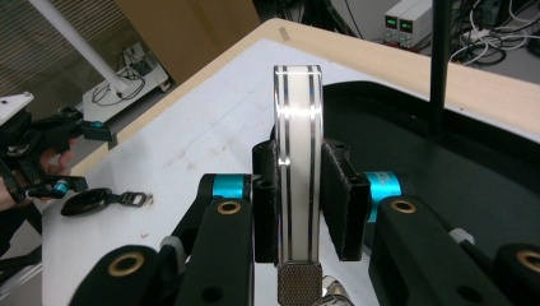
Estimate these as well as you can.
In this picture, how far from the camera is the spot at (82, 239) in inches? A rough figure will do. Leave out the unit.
15
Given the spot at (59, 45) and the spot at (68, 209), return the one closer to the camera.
spot at (68, 209)
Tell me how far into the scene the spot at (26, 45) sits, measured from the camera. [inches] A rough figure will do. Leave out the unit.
72
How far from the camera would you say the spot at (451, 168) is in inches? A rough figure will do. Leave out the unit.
10
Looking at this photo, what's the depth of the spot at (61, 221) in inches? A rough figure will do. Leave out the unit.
17
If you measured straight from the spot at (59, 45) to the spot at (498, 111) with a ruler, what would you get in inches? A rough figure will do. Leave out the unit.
98
